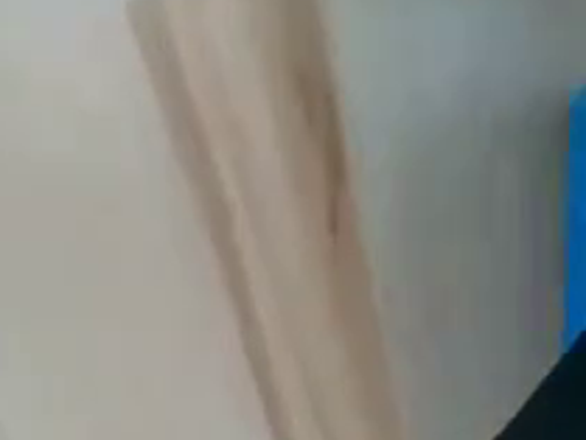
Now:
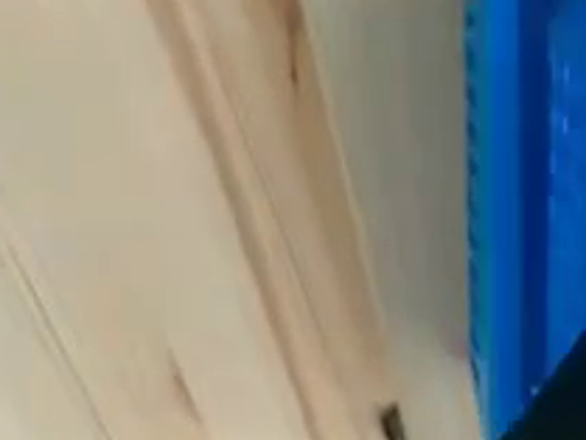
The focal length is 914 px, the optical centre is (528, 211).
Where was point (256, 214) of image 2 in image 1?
[285, 385]
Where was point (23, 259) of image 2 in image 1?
[6, 433]
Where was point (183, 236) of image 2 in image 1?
[197, 410]
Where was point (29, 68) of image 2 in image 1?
[31, 209]
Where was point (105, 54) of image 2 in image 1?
[120, 195]
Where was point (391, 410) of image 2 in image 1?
out of view
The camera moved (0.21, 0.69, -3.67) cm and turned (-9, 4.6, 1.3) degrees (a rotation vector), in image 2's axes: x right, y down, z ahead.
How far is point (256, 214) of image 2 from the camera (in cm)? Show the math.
In image 1: (285, 385)
Lens distortion: small
Without the rotation = (285, 385) rotated by (9, -4.6, -1.3) degrees = (212, 248)
Parallax in x = 212 - 256 = -44 px
Pixels from centre = 212 - 528 = -316 px
Depth = (focal length × move right - pixels from centre × move ahead) / parallax = (914 × 0.21 - (-316) × (-3.67)) / (-44) = (191.94 - 1159.72) / (-44) = -967.78 / (-44) = 22.0 cm
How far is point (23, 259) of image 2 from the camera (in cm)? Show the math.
In image 1: (6, 433)
Lens distortion: small
Without the rotation = (6, 433) rotated by (9, -4.6, -1.3) degrees = (-76, 305)
Parallax in x = -76 - 23 = -99 px
Pixels from centre = -76 - 528 = -604 px
Depth = (focal length × move right - pixels from centre × move ahead) / parallax = (914 × 0.21 - (-604) × (-3.67)) / (-99) = (191.94 - 2216.68) / (-99) = -2024.74 / (-99) = 20.5 cm
